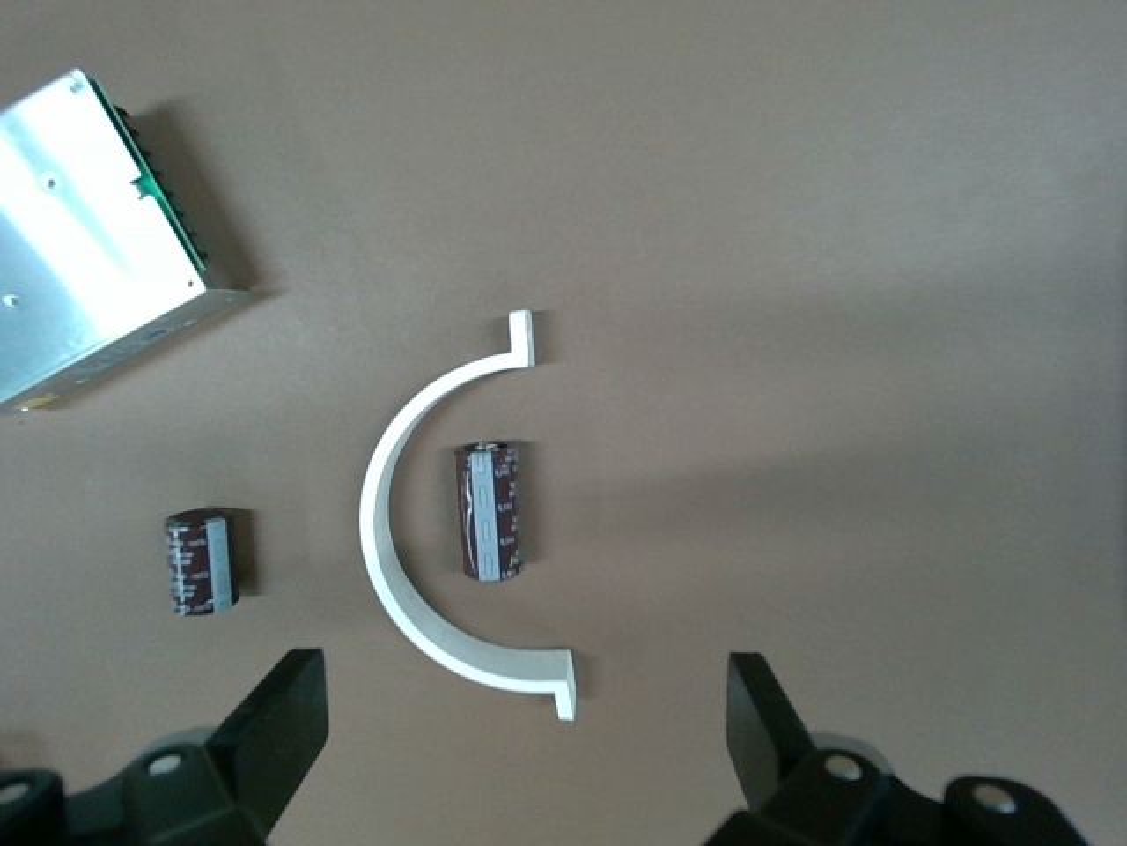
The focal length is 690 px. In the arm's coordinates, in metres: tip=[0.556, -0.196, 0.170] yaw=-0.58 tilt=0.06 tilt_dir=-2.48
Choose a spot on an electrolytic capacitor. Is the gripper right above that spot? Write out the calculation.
Electrolytic capacitor: pixel (490, 508)
Where the gripper would land: (555, 504)
Error right in the image ≈ -0.028 m
Error up in the image ≈ 0.006 m
Image right, in the arm's axes = (cos(yaw), sin(yaw)) = (cos(-0.58), sin(-0.58)) = (0.836, -0.548)
Image up, in the arm's axes = (-sin(yaw), cos(yaw)) = (0.548, 0.836)
Move = error right · image right + error up · image up = -0.028 · (0.836, -0.548) + 0.006 · (0.548, 0.836) = (-0.020, 0.020) m
Goal = tip + move = (0.556, -0.196) + (-0.020, 0.020) = (0.536, -0.176) m
Distance to move = √((-0.020)² + 0.020²) = 0.028 m
Lined up (within 0.02 m)? 0.028 ≥ 0.02, so no
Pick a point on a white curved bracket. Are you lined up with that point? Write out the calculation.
White curved bracket: pixel (377, 510)
Where the gripper would land: (555, 504)
Error right in the image ≈ -0.083 m
Error up in the image ≈ 0.003 m
Image right, in the arm's axes = (cos(yaw), sin(yaw)) = (cos(-0.58), sin(-0.58)) = (0.836, -0.548)
Image up, in the arm's axes = (-sin(yaw), cos(yaw)) = (0.548, 0.836)
Move = error right · image right + error up · image up = -0.083 · (0.836, -0.548) + 0.003 · (0.548, 0.836) = (-0.068, 0.048) m
Goal = tip + move = (0.556, -0.196) + (-0.068, 0.048) = (0.488, -0.148) m
Distance to move = √((-0.068)² + 0.048²) = 0.083 m
Lined up (within 0.02 m)? 0.083 ≥ 0.02, so no
